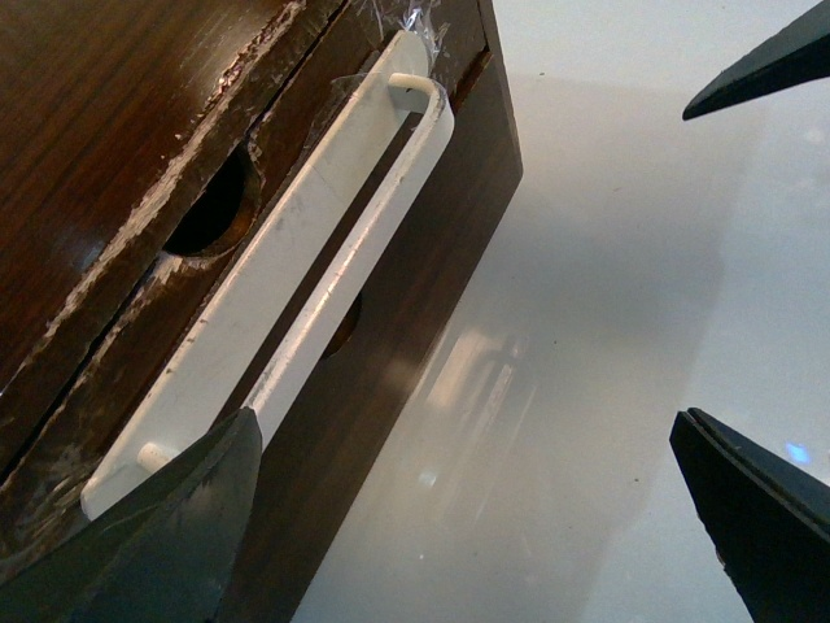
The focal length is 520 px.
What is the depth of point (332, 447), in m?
0.260
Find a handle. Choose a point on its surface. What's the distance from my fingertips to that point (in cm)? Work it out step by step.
Where the fingertips would meet: at (459, 428), depth ≈ 10.2 cm
Handle: at (177, 412), depth ≈ 15.8 cm
Ahead = object depth - fingertip depth = 15.8 - 10.2 = 5.6 cm
Right of the fingertips ≈ -8.1 cm
Down from the fingertips ≈ 0.7 cm
Total distance = √(ahead² + right² + down²) = √(5.6² + (-8.1)² + 0.7²) = 9.9 cm
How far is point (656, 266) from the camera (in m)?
0.319
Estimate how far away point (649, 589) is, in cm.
24.6
